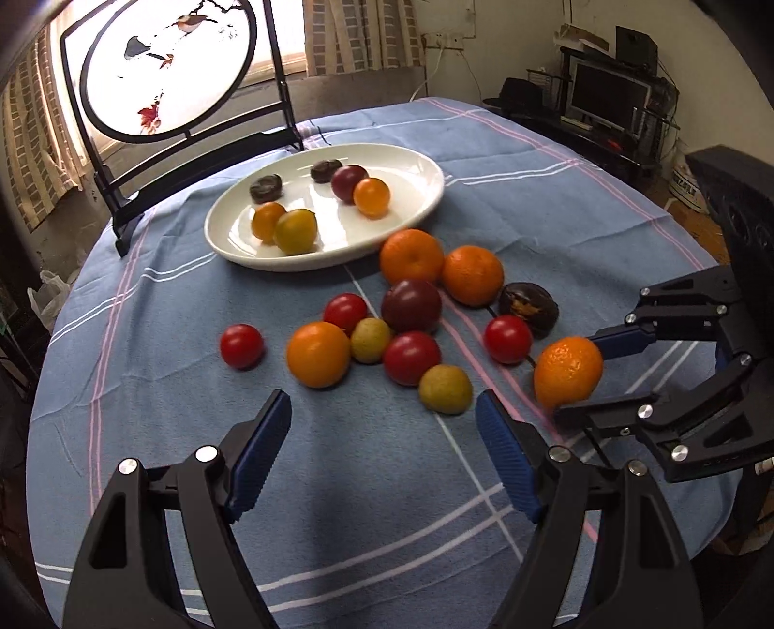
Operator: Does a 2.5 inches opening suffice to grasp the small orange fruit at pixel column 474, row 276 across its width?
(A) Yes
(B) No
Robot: A
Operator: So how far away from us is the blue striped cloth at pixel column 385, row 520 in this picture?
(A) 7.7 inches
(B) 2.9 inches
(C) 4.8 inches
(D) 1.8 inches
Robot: C
